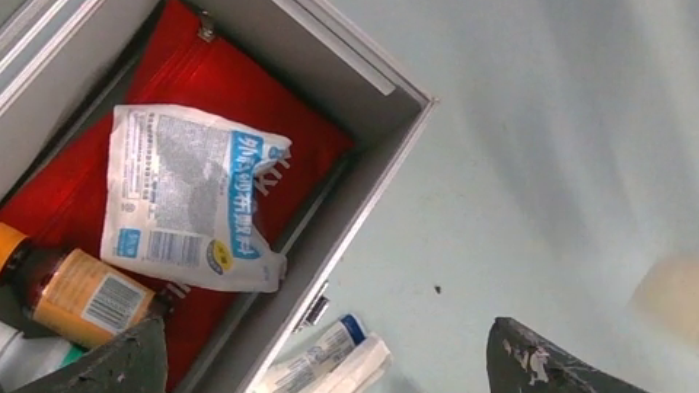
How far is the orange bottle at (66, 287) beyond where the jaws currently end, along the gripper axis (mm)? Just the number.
107

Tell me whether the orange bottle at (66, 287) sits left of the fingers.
yes

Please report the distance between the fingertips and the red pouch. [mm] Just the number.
237

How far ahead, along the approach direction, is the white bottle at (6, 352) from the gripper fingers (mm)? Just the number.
84

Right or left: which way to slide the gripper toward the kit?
right

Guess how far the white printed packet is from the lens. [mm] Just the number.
330

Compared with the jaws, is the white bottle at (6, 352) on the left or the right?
left

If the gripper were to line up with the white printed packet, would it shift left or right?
left

